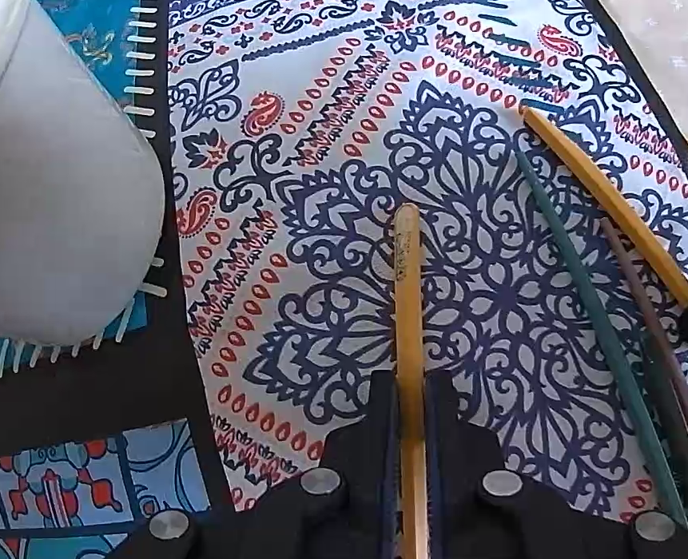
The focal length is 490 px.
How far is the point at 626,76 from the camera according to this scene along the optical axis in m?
0.143

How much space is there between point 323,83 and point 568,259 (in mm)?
99

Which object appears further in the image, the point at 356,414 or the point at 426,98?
the point at 426,98

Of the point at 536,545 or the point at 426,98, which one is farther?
the point at 426,98

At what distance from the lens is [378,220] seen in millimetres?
141

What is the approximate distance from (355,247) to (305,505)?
3.15 inches

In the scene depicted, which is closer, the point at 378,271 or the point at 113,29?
the point at 378,271

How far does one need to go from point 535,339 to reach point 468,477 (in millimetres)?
59

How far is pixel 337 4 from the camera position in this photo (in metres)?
0.168

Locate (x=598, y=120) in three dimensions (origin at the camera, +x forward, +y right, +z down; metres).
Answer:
(0.140, 0.083, -0.053)

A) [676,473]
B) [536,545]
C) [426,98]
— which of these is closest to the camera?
[536,545]

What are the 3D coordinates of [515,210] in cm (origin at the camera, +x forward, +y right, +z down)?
(13.7, 5.0, -2.0)

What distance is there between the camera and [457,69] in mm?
153

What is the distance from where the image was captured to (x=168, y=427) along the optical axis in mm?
135

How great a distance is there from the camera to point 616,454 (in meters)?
0.114

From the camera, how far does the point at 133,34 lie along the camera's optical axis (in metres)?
0.181

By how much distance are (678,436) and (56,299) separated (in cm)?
17.7

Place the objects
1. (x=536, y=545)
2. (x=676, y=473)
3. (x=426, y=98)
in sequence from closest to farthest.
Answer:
(x=536, y=545) → (x=676, y=473) → (x=426, y=98)

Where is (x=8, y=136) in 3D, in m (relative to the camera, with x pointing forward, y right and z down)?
(0.080, -0.069, -0.027)

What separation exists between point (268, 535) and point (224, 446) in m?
0.067

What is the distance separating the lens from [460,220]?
13.8 cm

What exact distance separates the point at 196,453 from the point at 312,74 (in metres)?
0.128

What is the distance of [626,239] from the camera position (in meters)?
0.128
